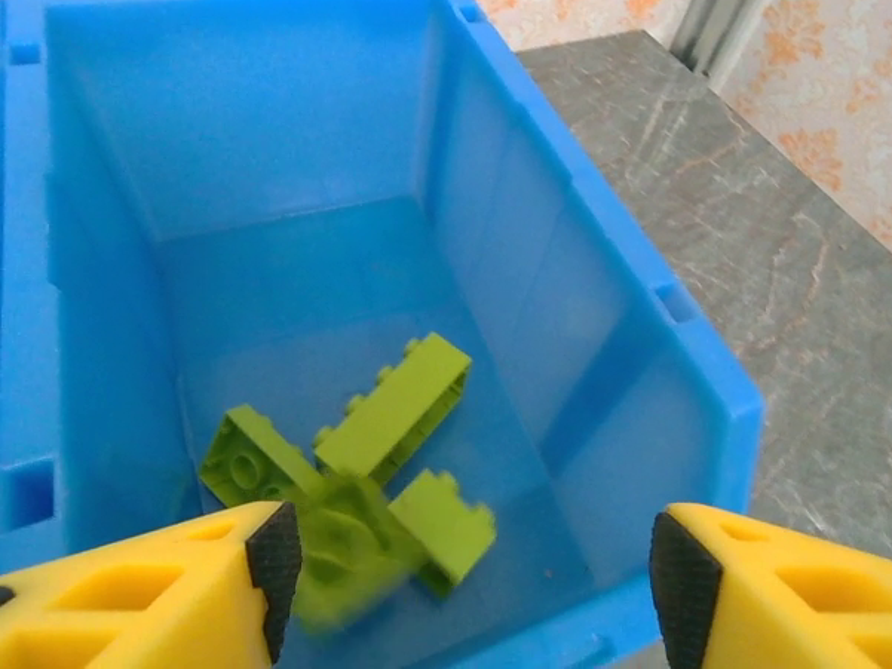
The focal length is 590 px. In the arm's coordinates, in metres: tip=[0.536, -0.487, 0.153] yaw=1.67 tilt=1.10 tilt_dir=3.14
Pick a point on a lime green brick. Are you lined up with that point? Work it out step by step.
Lime green brick: pixel (453, 528)
Spot straight below the gripper: (411, 640)
Offset right in the picture ≈ 0.009 m
Offset up in the picture ≈ 0.027 m
Picture right, in the arm's axes = (cos(yaw), sin(yaw)) = (cos(1.67), sin(1.67)) = (-0.099, 0.995)
Picture up, in the arm's axes = (-sin(yaw), cos(yaw)) = (-0.995, -0.099)
Move = offset right × picture right + offset up × picture up = 0.009 × (-0.099, 0.995) + 0.027 × (-0.995, -0.099) = (-0.028, 0.006) m
Goal = tip + move = (0.536, -0.487) + (-0.028, 0.006) = (0.508, -0.481) m
Distance to move = √((-0.028)² + 0.006²) = 0.029 m
Lined up (within 0.02 m)? 0.029 ≥ 0.02, so no
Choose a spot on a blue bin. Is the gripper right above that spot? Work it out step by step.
Blue bin: pixel (275, 178)
Spot straight below the gripper: (411, 640)
Offset right in the picture ≈ -0.075 m
Offset up in the picture ≈ 0.180 m
Picture right, in the arm's axes = (cos(yaw), sin(yaw)) = (cos(1.67), sin(1.67)) = (-0.099, 0.995)
Picture up, in the arm's axes = (-sin(yaw), cos(yaw)) = (-0.995, -0.099)
Move = offset right × picture right + offset up × picture up = -0.075 × (-0.099, 0.995) + 0.180 × (-0.995, -0.099) = (-0.172, -0.092) m
Goal = tip + move = (0.536, -0.487) + (-0.172, -0.092) = (0.364, -0.579) m
Distance to move = √((-0.172)² + (-0.092)²) = 0.195 m
Lined up (within 0.02 m)? 0.195 ≥ 0.02, so no
